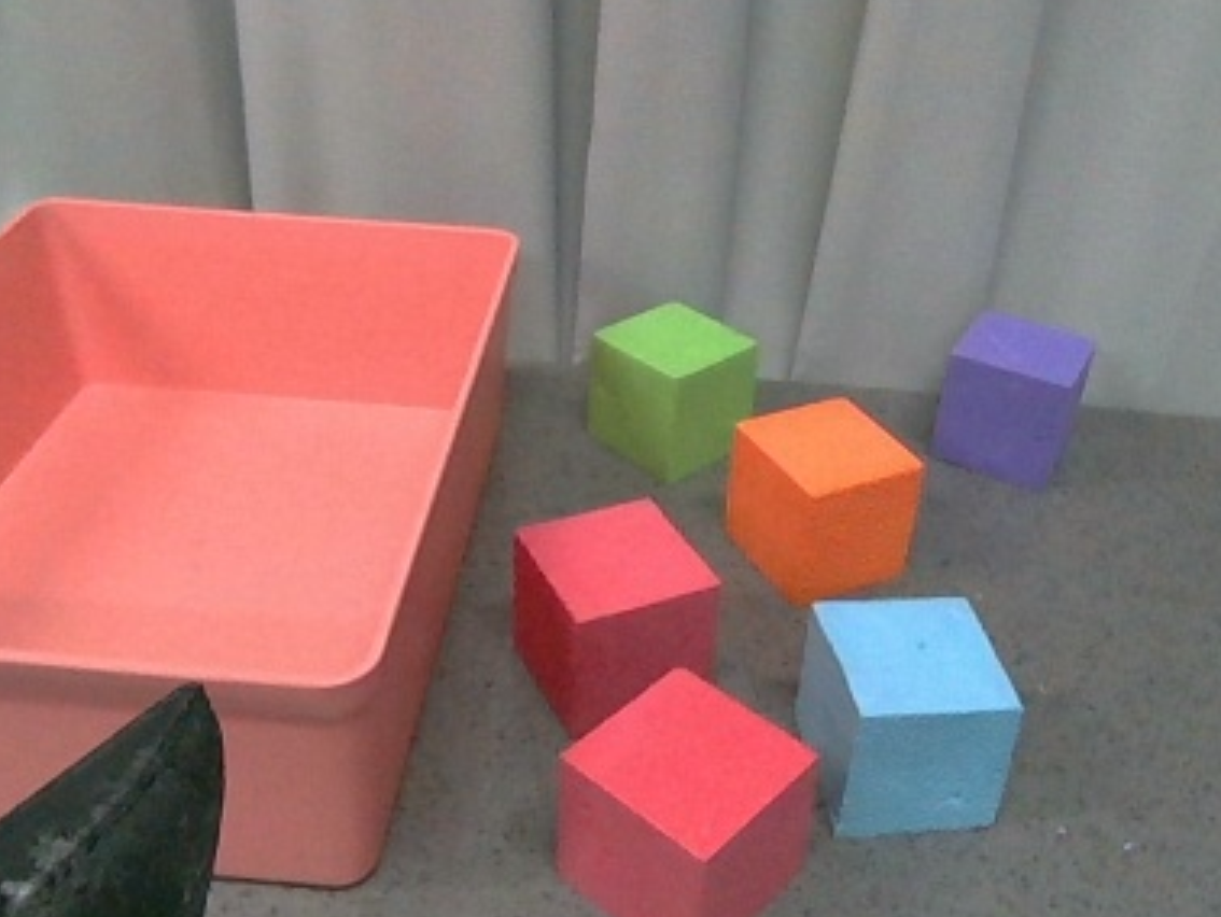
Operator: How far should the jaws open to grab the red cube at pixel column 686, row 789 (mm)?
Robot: 83 mm
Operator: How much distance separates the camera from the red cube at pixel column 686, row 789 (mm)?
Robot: 396 mm
